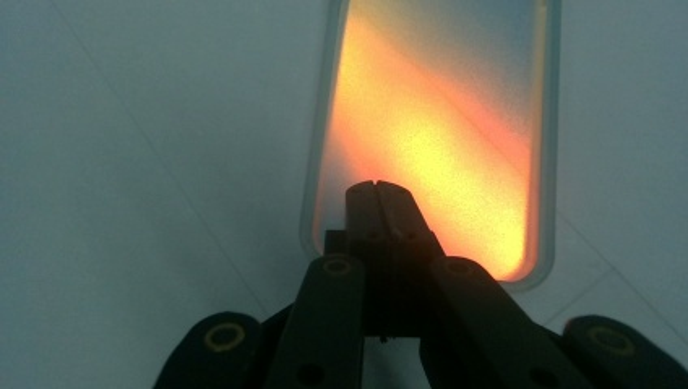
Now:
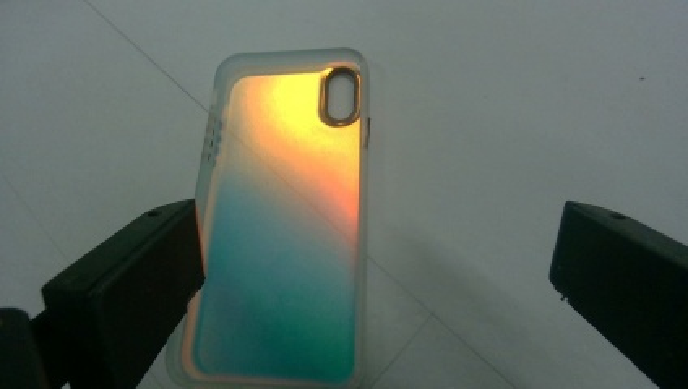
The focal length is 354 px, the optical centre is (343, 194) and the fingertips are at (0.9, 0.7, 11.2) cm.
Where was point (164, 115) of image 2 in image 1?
out of view
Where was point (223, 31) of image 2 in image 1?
out of view
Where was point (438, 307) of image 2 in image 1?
[622, 262]
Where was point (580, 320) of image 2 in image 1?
out of view
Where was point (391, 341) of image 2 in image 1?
[554, 294]
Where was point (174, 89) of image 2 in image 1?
out of view
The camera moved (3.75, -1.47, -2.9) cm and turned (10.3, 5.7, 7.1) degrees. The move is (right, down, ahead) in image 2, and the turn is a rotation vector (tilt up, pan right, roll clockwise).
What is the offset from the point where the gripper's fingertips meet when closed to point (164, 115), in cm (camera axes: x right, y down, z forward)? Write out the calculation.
In image 1: out of view, so can't triangulate
Depth ~ 17.5 cm
Right of the camera = (x - centre x) * depth / focal length = (164 - 343) * 17.5 / 354 = -8.8 cm
Down from the camera = (y - centre y) * depth / focal length = (115 - 194) * 17.5 / 354 = -3.9 cm
From the fingertips = (right, down, depth) - fingertips = (-8.8, -3.9, 17.5) - (0.9, 0.7, 11.2) = (-9.7, -4.6, 6.3) cm
Between the fingers? no
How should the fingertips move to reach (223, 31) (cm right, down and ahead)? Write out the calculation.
In image 1: out of view, so can't triangulate
Depth ~ 18.9 cm
Right of the camera = (x - centre x) * depth / focal length = (223 - 343) * 18.9 / 354 = -6.4 cm
Down from the camera = (y - centre y) * depth / focal length = (31 - 194) * 18.9 / 354 = -8.7 cm
From the fingertips = (right, down, depth) - fingertips = (-6.4, -8.7, 18.9) - (0.9, 0.7, 11.2) = (-7.3, -9.4, 7.7) cm
Between the fingers? no
